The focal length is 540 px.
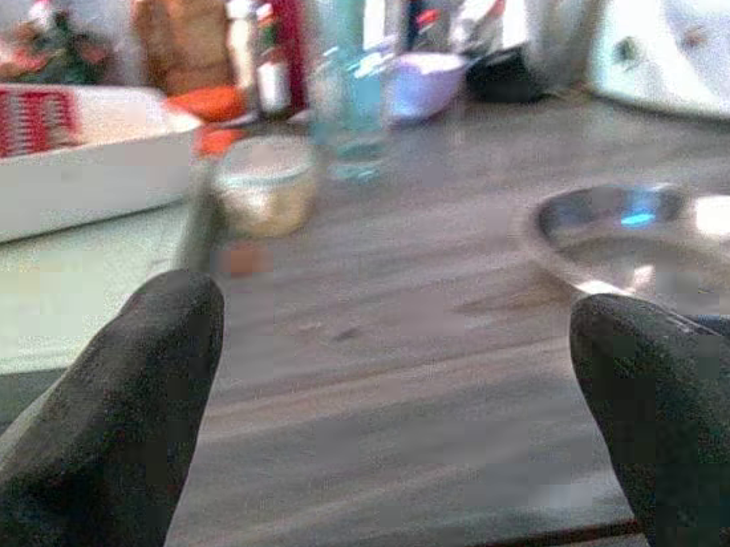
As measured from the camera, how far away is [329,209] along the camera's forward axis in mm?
412

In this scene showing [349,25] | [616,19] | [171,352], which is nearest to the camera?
[171,352]

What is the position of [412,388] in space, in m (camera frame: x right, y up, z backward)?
(0.020, -0.050, -0.235)

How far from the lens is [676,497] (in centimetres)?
7.0

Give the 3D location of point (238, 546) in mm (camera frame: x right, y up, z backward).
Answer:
(-42, -89, -176)

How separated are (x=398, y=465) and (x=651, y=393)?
0.139m

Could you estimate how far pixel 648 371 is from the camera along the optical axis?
7.7 centimetres

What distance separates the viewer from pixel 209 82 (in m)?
0.650

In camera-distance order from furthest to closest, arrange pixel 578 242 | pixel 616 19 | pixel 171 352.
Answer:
1. pixel 616 19
2. pixel 578 242
3. pixel 171 352

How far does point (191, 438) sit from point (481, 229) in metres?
0.311

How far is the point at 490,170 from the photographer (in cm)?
47.6

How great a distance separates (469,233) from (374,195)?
3.81 inches

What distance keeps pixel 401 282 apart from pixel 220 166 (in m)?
0.152

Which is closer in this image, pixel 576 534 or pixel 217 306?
pixel 217 306

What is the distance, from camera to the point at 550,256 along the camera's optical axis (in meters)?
0.273

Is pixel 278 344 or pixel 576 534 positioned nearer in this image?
pixel 576 534

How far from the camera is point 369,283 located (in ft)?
1.026

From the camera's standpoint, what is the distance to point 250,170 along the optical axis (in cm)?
35.8

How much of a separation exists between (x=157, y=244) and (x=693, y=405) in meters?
0.302

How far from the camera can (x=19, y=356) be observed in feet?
0.741

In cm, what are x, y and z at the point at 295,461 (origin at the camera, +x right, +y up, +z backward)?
(-2.6, -7.1, -20.2)

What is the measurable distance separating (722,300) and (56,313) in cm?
33.2

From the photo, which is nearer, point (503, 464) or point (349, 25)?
point (503, 464)
